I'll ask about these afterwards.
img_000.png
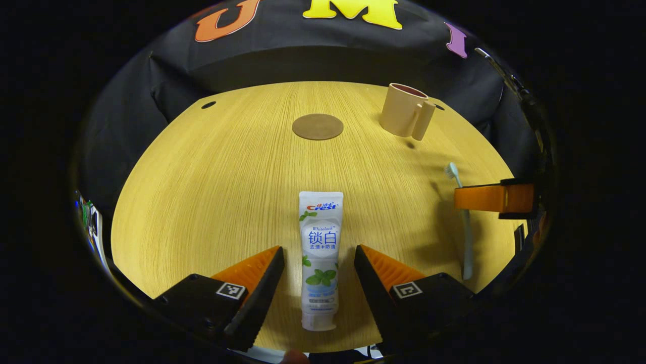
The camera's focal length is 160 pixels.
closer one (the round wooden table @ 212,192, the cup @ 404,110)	the round wooden table
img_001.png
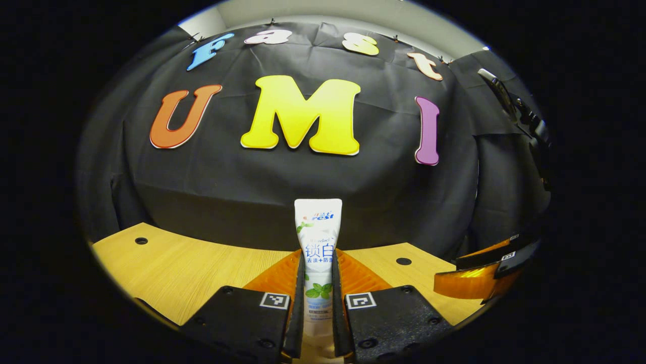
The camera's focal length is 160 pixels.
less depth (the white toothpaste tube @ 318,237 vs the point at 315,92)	the white toothpaste tube @ 318,237
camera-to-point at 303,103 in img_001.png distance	403 millimeters
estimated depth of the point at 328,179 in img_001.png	413 millimeters
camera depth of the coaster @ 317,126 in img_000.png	244 millimeters
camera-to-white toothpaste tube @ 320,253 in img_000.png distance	115 millimeters
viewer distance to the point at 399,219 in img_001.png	466 millimeters
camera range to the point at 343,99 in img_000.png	324 millimeters
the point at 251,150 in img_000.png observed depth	209 millimeters
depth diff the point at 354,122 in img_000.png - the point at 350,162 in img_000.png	60 millimeters
